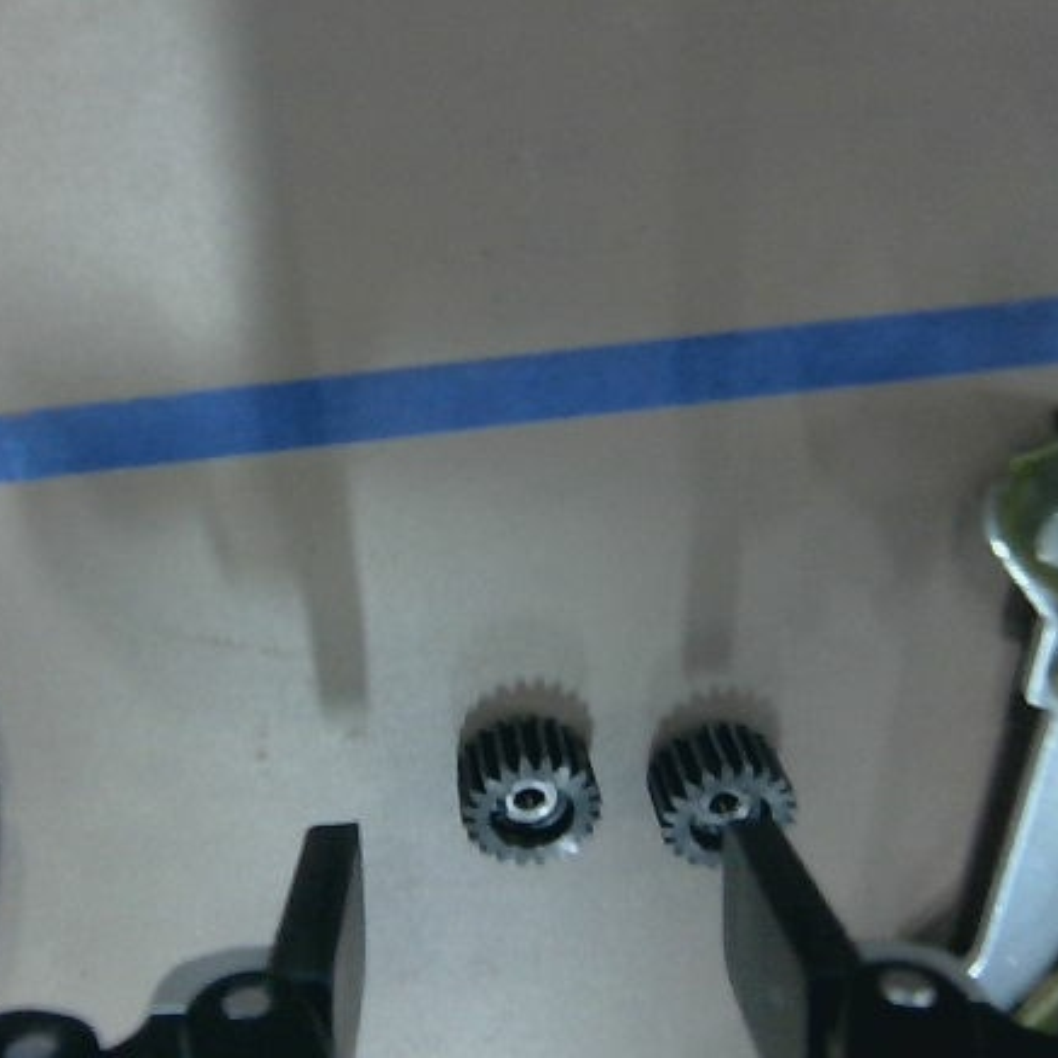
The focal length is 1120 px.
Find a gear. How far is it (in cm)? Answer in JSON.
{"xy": [526, 773], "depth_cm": 17.1}
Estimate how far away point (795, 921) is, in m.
0.13
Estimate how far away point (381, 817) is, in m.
0.18
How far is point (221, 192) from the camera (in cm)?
13.7
